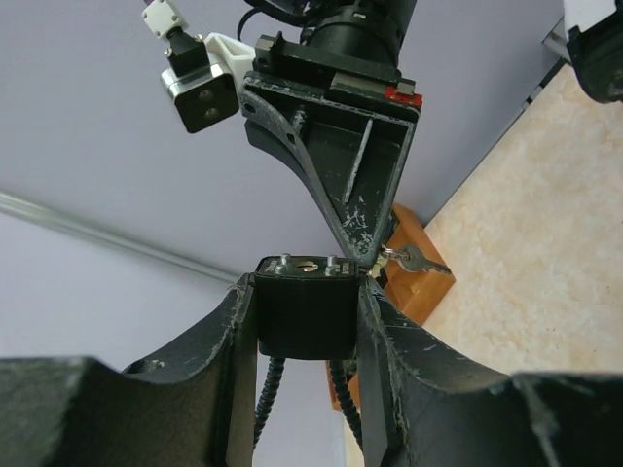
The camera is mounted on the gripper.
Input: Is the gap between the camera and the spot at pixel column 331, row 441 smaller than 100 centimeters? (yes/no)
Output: Yes
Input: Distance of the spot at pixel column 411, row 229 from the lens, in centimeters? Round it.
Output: 79 centimeters
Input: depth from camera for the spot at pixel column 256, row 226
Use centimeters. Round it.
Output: 93 centimeters
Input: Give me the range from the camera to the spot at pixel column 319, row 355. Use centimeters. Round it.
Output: 13 centimeters
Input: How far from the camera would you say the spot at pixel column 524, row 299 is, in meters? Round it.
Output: 0.54 meters
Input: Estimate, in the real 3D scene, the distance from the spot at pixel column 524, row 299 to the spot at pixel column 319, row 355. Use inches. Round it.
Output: 19 inches
